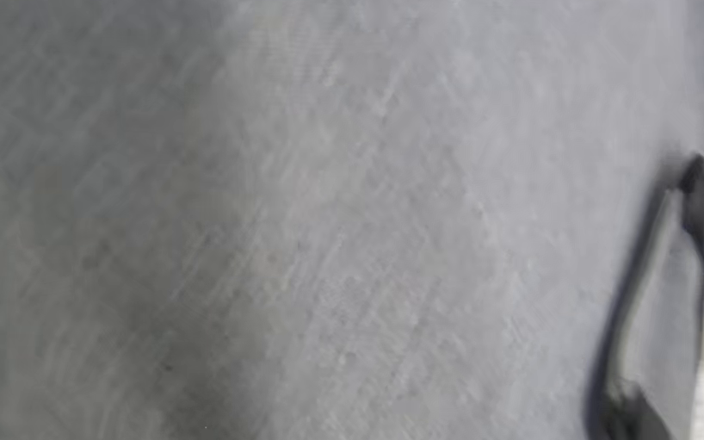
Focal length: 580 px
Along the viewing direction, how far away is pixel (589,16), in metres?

Somewhere near 0.232 metres.

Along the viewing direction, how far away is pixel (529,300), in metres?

Somewhere near 0.180 metres.

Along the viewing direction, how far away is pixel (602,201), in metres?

Somewhere near 0.240 metres.

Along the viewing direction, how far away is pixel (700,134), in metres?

Somewhere near 0.377 metres.

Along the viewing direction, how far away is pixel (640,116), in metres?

Somewhere near 0.280 metres.

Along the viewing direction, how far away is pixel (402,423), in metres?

Somewhere near 0.120 metres.

